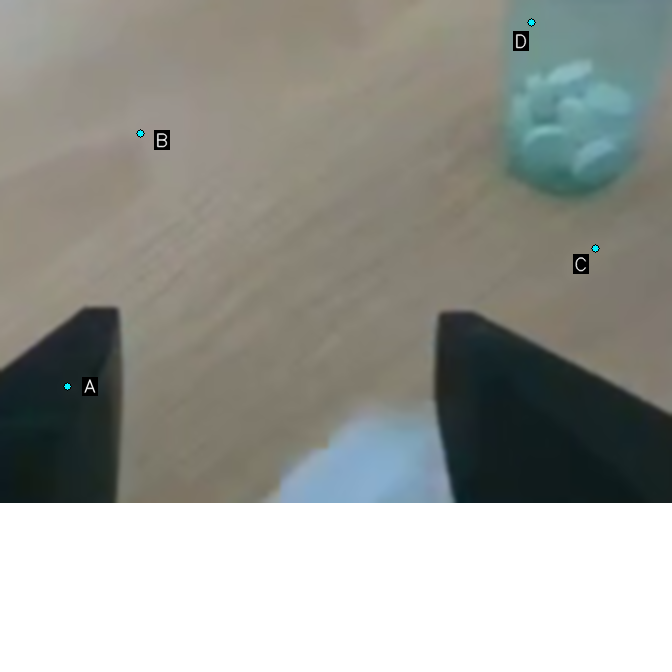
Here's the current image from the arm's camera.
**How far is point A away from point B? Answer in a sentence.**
The segment joining point A and point B has a length of 4 in.

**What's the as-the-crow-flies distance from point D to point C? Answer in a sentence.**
The direct distance between point D and point C works out to 2 in.

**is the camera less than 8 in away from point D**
Yep.

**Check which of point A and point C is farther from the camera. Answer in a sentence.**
Of the two, point A and point C, the farther is point C.

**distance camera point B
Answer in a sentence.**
From where the picture was taken, point B is about 7 in away.

